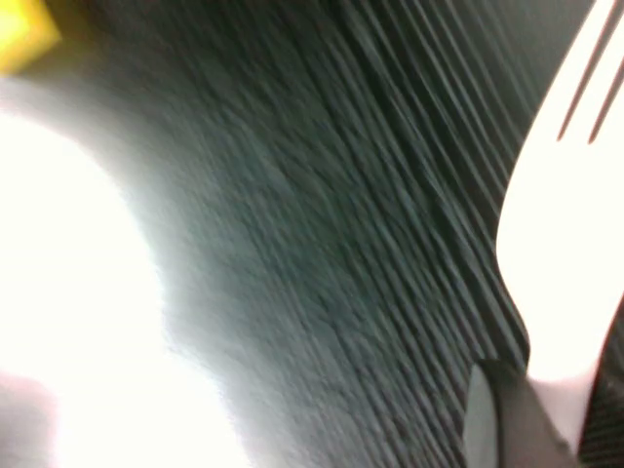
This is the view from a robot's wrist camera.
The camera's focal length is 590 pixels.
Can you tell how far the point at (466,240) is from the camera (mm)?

I'd say 213 mm.

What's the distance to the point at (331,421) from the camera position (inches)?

It's 9.1 in away.

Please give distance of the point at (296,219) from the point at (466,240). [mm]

Just about 63 mm.

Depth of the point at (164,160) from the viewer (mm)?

The depth is 236 mm.

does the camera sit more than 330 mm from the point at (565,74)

no

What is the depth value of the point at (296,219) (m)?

Roughly 0.226 m.

